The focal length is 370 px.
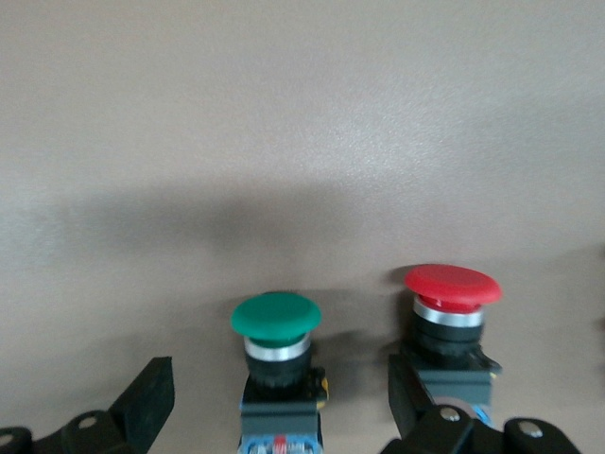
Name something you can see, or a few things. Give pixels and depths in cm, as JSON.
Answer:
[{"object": "red-capped button", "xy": [453, 288], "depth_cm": 14.8}]

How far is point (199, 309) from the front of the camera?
0.582 ft

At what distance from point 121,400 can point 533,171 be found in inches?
7.56

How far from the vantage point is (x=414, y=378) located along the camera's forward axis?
12.6 cm

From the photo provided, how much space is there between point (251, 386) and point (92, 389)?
0.278 ft

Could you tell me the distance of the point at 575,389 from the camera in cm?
18.3

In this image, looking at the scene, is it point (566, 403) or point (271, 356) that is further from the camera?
point (566, 403)

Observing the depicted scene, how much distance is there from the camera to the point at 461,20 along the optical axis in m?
0.16

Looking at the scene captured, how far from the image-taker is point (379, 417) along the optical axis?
185 mm

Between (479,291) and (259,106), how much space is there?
0.12 m

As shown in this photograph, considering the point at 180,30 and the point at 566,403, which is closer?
the point at 180,30

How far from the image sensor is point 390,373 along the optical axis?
14.2 centimetres

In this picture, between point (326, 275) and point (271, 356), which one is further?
point (326, 275)

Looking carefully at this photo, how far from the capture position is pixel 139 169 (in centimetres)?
16.9

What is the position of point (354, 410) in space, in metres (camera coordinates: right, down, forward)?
(0.025, 0.092, 0.185)

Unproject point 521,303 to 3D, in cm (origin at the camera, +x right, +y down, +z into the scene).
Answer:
(10.6, 3.7, 17.8)

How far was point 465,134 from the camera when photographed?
0.549ft
